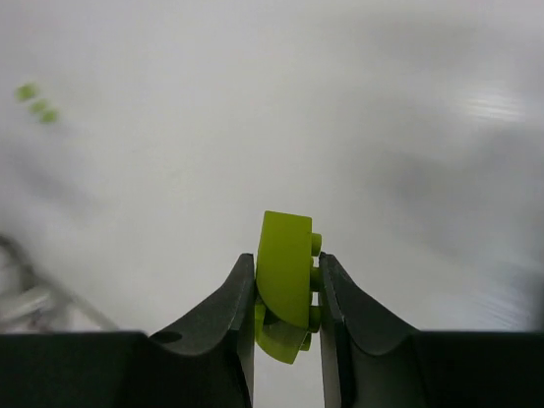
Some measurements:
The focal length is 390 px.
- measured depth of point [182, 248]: 18.7 in.
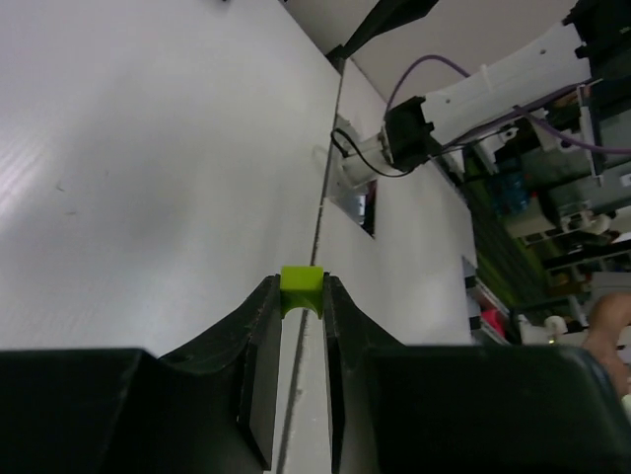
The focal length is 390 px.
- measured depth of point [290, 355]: 17.0 in.
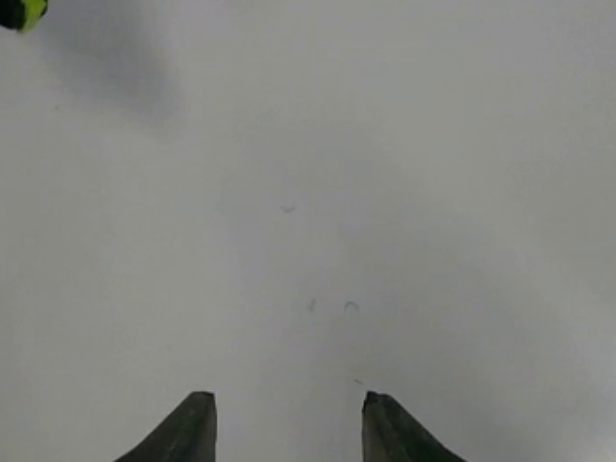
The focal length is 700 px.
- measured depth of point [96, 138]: 18.9 in.
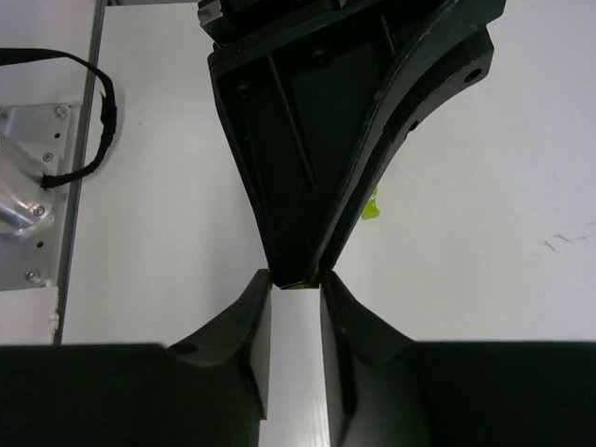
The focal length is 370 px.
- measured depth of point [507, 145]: 15.8 in.
